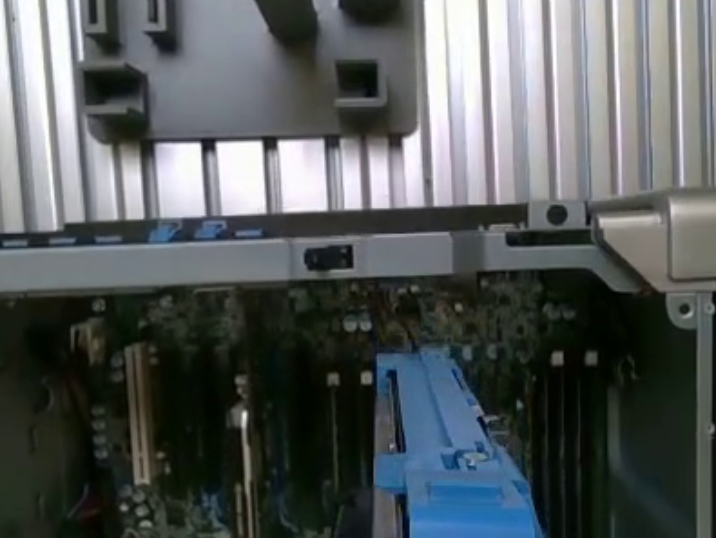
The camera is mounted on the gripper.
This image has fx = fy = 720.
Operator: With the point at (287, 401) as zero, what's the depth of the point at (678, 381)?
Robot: about -12.5 centimetres
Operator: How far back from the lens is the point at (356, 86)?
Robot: about 42.9 centimetres
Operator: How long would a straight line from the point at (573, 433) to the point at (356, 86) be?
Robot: about 25.3 centimetres
